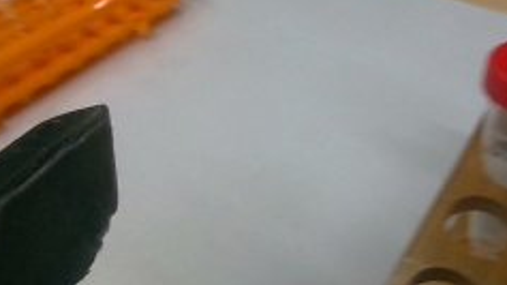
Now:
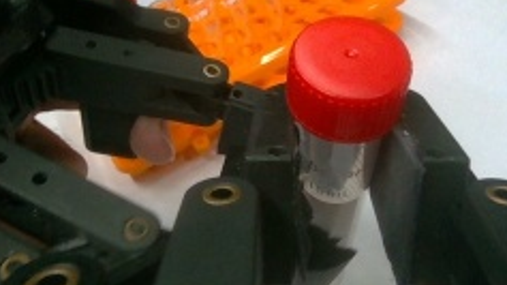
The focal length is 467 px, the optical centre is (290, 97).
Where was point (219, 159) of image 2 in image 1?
[3, 138]
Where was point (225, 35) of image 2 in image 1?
[1, 23]
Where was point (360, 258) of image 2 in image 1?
[130, 186]
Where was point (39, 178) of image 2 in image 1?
out of view
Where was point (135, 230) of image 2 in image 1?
out of view
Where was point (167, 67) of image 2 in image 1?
moved
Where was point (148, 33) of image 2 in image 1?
moved
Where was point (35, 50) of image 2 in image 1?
out of view
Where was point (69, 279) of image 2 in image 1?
on the gripper
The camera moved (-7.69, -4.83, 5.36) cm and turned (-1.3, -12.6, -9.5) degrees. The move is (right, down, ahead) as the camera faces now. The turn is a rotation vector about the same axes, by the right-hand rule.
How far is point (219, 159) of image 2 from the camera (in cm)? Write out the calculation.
Same point in image 1: (3, 138)
Lens distortion: small
Corrected for the turn = (3, 138) rotated by (1.3, 12.6, 9.5) degrees = (128, 89)
Parallax in x = 128 − 219 = -91 px
Pixels from centre = 128 − 290 = -162 px
Depth = (focal length × move right − pixels from centre × move ahead) ÷ parallax = (467 × (-7.69) − (-162) × 5.36) ÷ (-91) = (-3591.23 − (-868.32)) ÷ (-91) = -2722.91 ÷ (-91) = 29.9 cm
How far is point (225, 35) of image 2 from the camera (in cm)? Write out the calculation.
Same point in image 1: (1, 23)
Lens distortion: small
Corrected for the turn = (1, 23) rotated by (1.3, 12.6, 9.5) degrees = (141, -15)
Parallax in x = 141 − 225 = -84 px
Pixels from centre = 141 − 290 = -149 px
Depth = (focal length × move right − pixels from centre × move ahead) ÷ parallax = (467 × (-7.69) − (-149) × 5.36) ÷ (-84) = (-3591.23 − (-798.64)) ÷ (-84) = -2792.59 ÷ (-84) = 33.2 cm
